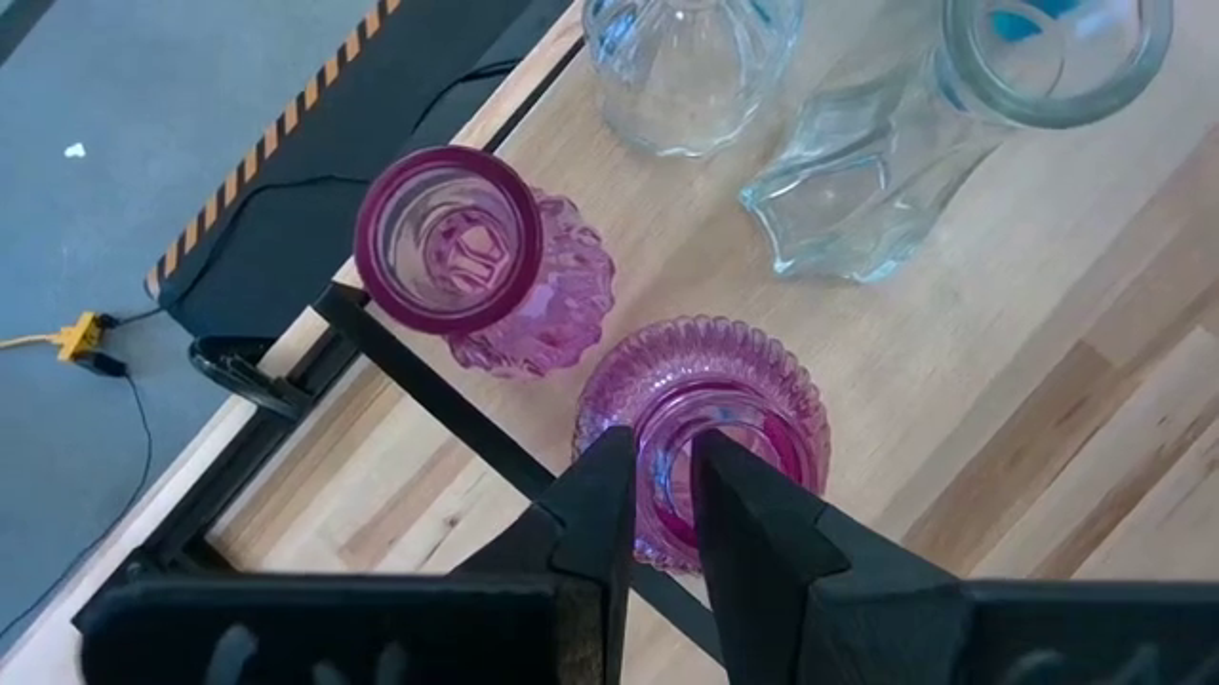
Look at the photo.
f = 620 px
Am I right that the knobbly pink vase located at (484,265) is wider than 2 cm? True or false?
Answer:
true
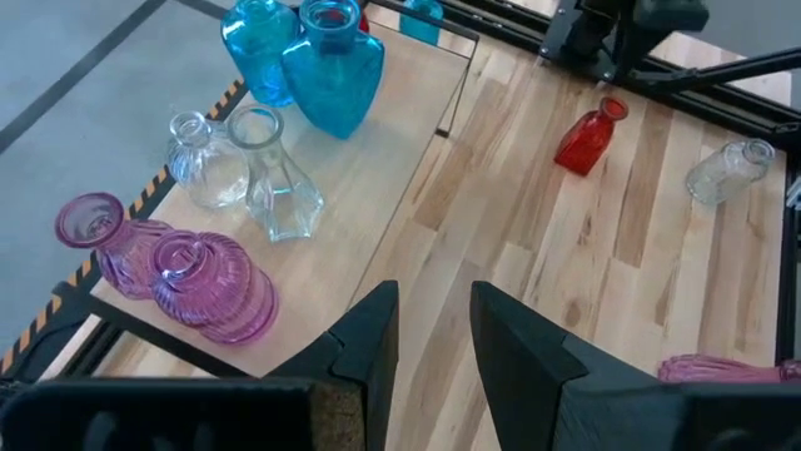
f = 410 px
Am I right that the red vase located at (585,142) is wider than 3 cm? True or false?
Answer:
true
